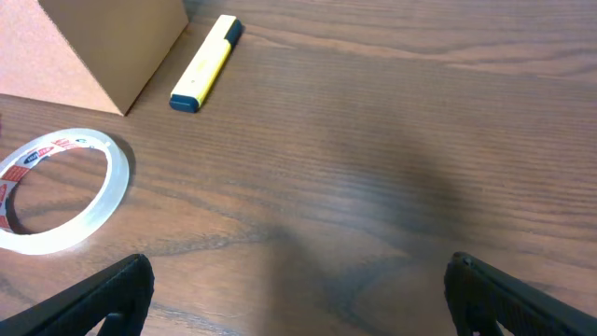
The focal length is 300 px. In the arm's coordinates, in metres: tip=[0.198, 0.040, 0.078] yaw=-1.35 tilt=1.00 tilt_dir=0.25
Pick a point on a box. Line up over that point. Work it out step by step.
Box: at (86, 47)
Spot straight below the gripper: (301, 314)
Gap right in the picture ≈ -0.144 m
Gap up in the picture ≈ 0.153 m
Picture right, in the arm's axes = (cos(yaw), sin(yaw)) = (cos(-1.35), sin(-1.35)) = (0.219, -0.976)
Picture up, in the arm's axes = (-sin(yaw), cos(yaw)) = (0.976, 0.219)
Move = gap right × picture right + gap up × picture up = -0.144 × (0.219, -0.976) + 0.153 × (0.976, 0.219) = (0.118, 0.174) m
New position = tip + move = (0.198, 0.040) + (0.118, 0.174) = (0.316, 0.214) m
Distance to move = √(0.118² + 0.174²) = 0.210 m
Already lined up (within 0.02 m)? 0.210 ≥ 0.02, so no
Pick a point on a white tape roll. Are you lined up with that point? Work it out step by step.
White tape roll: at (44, 243)
Spot straight below the gripper: (301, 314)
Gap right in the picture ≈ -0.162 m
Gap up in the picture ≈ 0.037 m
Picture right, in the arm's axes = (cos(yaw), sin(yaw)) = (cos(-1.35), sin(-1.35)) = (0.219, -0.976)
Picture up, in the arm's axes = (-sin(yaw), cos(yaw)) = (0.976, 0.219)
Move = gap right × picture right + gap up × picture up = -0.162 × (0.219, -0.976) + 0.037 × (0.976, 0.219) = (0.001, 0.166) m
New position = tip + move = (0.198, 0.040) + (0.001, 0.166) = (0.199, 0.206) m
Distance to move = √(0.001² + 0.166²) = 0.166 m
Lined up (within 0.02 m)? 0.166 ≥ 0.02, so no
